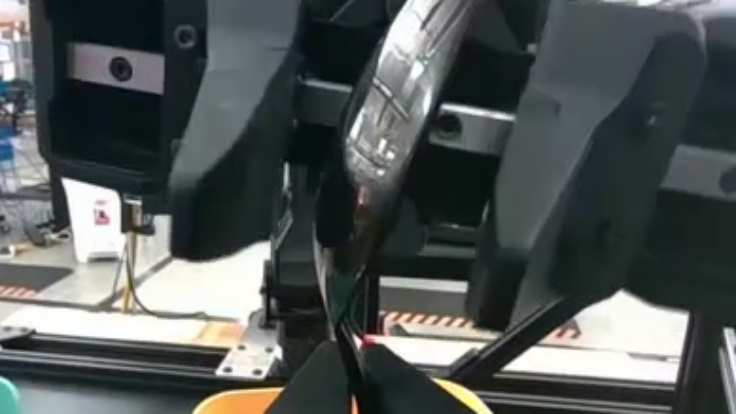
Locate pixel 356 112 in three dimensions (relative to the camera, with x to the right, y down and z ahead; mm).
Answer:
(-2, -15, 100)

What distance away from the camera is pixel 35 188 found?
432.2cm

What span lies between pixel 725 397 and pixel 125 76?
549 mm

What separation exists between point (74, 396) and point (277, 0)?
547 millimetres

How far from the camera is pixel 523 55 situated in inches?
5.64

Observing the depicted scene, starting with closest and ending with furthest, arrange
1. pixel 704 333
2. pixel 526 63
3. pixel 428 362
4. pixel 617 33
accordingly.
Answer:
1. pixel 617 33
2. pixel 526 63
3. pixel 704 333
4. pixel 428 362

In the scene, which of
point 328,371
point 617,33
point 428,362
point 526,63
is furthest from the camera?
point 428,362

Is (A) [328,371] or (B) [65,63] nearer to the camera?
(A) [328,371]

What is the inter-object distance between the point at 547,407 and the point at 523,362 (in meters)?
0.10

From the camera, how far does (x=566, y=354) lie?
0.69 m

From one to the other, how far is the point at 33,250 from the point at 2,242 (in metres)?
0.33

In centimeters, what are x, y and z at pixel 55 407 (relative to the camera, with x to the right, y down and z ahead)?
(-29.1, 18.6, 52.7)

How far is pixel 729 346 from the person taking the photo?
1.727 feet

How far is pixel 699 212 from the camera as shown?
0.14 metres

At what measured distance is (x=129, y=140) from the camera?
0.512 feet

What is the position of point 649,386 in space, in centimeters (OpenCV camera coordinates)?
(26.6, 17.2, 60.2)

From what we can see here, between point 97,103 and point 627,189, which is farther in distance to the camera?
point 97,103

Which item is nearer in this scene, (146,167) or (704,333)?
(146,167)

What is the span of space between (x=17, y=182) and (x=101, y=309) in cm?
226.0

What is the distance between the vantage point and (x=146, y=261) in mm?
3394

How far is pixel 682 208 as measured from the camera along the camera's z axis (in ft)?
0.46

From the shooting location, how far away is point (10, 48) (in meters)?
4.42

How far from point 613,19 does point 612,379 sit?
0.58 metres
